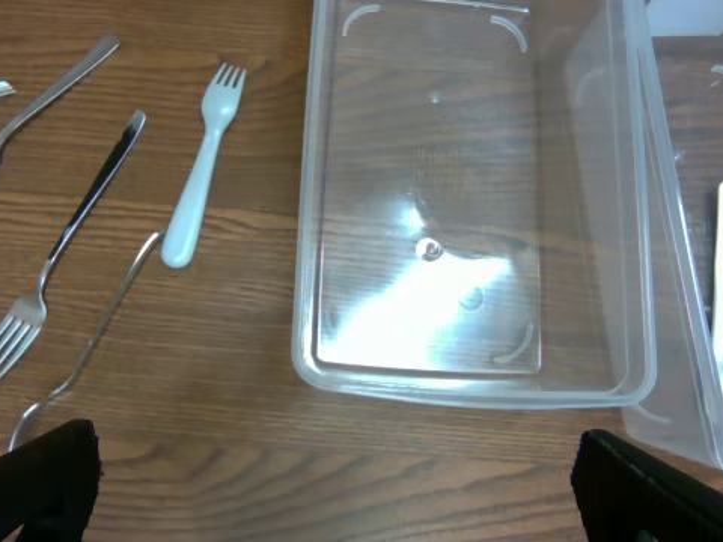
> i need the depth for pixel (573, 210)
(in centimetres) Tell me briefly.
Depth: 37.2 centimetres.
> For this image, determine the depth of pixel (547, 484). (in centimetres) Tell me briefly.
Depth: 33.1 centimetres.
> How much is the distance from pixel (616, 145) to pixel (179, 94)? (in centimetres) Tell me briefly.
~29.7 centimetres
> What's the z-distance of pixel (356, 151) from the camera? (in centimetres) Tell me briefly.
It's about 36.4 centimetres away.
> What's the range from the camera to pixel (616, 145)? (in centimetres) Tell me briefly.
It's 28.9 centimetres away.
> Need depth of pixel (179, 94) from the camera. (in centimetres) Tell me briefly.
Roughly 35.8 centimetres.
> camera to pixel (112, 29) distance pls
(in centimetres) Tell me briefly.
About 36.2 centimetres from the camera.
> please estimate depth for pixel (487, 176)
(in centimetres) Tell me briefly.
Somewhere near 37.1 centimetres.
